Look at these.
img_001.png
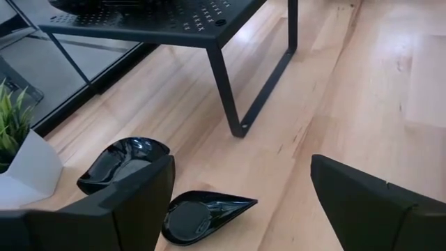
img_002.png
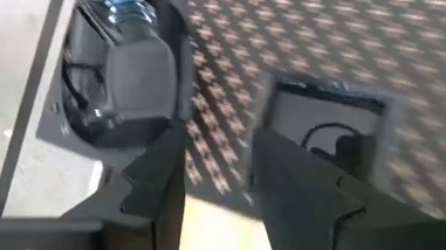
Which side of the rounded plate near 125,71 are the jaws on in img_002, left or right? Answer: right
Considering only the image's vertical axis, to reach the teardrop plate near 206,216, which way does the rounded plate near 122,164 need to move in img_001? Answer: down
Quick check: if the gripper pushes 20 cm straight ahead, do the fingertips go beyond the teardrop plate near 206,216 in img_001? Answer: yes
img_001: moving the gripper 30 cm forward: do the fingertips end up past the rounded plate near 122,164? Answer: yes
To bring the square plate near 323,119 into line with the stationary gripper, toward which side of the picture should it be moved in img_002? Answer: left
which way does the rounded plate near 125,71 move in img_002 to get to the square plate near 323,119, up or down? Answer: down
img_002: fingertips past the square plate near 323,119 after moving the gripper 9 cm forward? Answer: yes
